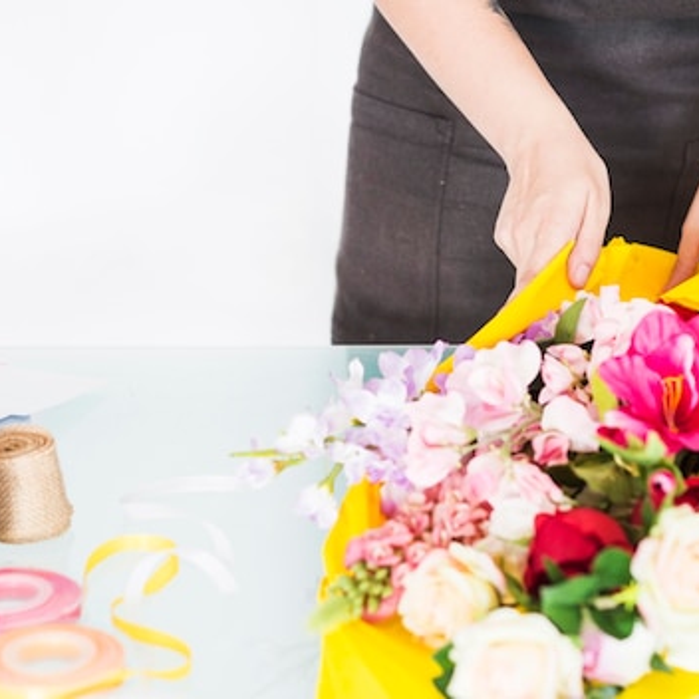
1. Depth to the yellow ribbon seen at (149,588), please. Measure in m. Number only.
1.38
2. Please give distance of the adhesive tape roll seen at (4,602) from the yellow ribbon seen at (149,588). Measure in m. Number only.
0.09
